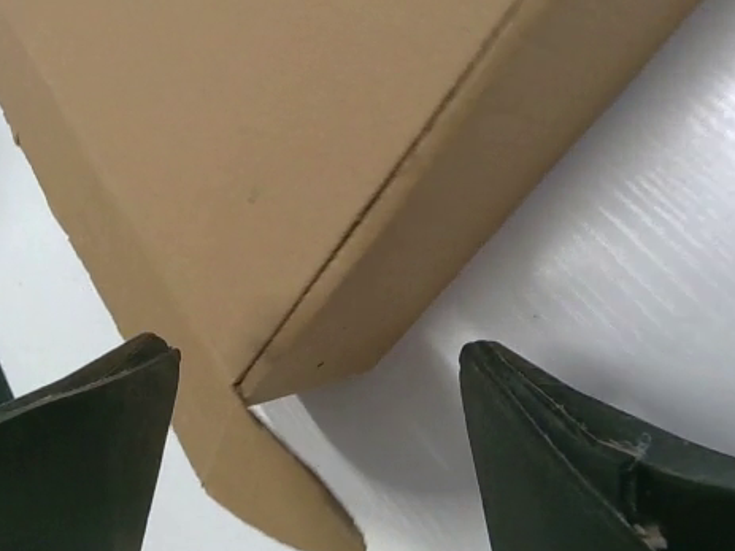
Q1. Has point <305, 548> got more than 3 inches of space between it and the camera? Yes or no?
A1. yes

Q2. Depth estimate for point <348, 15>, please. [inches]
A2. around 5.4 inches

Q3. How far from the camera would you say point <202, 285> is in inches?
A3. around 6.9 inches

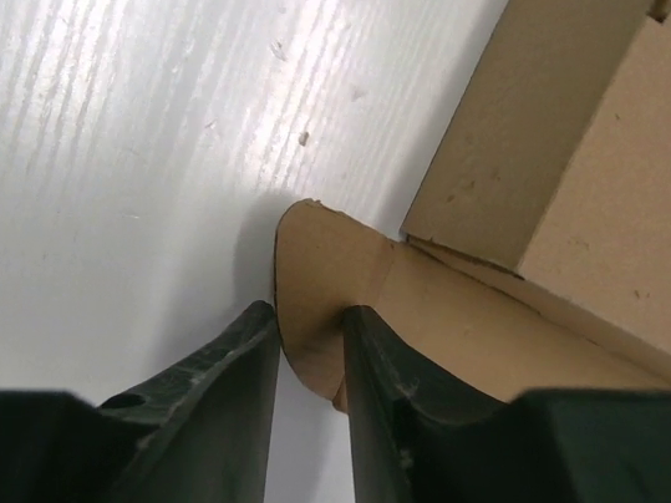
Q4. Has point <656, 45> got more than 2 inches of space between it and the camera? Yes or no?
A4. yes

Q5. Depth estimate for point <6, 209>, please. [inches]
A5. around 5.2 inches

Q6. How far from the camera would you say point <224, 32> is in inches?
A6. around 5.5 inches

